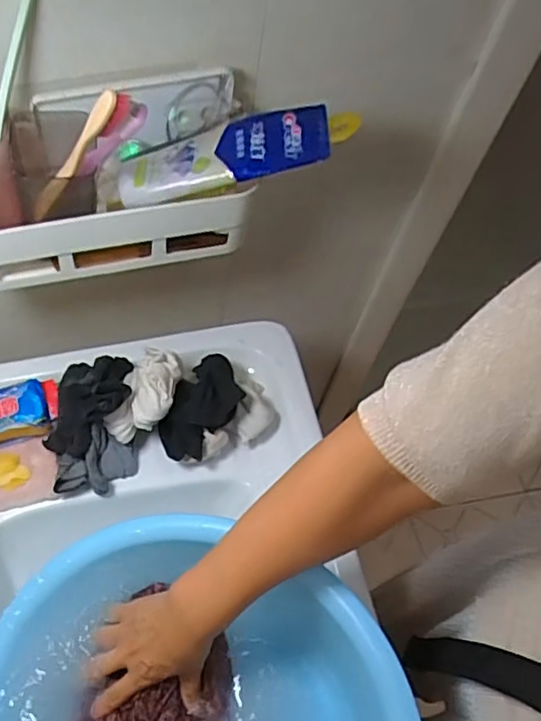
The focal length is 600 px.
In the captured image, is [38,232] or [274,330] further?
[274,330]

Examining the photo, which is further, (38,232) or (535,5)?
(535,5)

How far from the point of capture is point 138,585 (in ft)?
1.724

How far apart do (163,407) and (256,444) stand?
0.124 meters

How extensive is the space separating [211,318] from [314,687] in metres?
0.481

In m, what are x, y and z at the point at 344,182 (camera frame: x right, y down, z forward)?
(0.063, -0.162, 0.685)

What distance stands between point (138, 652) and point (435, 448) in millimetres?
308

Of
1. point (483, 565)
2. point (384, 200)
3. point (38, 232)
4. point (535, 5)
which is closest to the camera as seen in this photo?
point (38, 232)

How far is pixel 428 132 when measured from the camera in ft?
2.246

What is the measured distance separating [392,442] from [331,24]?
40.3 centimetres

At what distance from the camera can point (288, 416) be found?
652mm

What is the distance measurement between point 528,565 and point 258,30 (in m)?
0.475

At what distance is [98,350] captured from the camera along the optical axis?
2.109 feet

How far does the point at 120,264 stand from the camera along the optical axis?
54.9 centimetres

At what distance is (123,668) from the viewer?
47.4cm

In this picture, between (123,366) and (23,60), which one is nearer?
(23,60)

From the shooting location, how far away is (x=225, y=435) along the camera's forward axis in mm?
605

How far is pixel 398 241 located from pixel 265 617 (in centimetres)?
48.1

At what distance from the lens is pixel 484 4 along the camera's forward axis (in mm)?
595

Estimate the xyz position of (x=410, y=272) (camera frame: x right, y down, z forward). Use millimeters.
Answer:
(164, -95, 857)

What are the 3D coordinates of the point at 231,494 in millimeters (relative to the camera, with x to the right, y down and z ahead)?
(-42, 143, 623)

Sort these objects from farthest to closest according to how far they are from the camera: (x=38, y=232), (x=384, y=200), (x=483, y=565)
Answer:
(x=384, y=200), (x=483, y=565), (x=38, y=232)

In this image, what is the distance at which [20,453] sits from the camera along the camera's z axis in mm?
578
